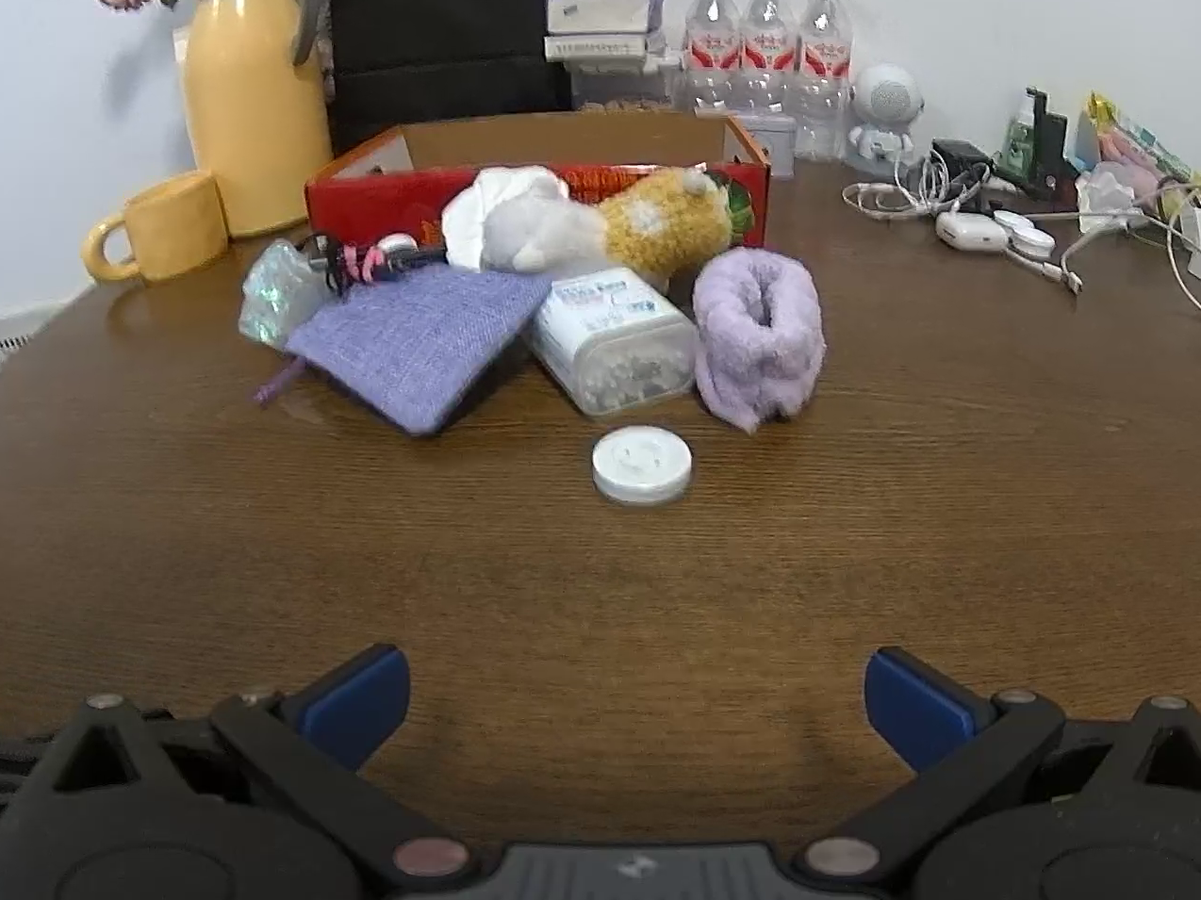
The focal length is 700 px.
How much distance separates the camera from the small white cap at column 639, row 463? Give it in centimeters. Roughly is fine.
28 cm
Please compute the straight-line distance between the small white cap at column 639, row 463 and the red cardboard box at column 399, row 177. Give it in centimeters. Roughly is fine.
30 cm
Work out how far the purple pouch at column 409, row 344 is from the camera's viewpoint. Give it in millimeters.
316 mm
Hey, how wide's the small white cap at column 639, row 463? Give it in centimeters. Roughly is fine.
4 cm
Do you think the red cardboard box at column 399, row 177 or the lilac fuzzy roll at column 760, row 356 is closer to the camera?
the lilac fuzzy roll
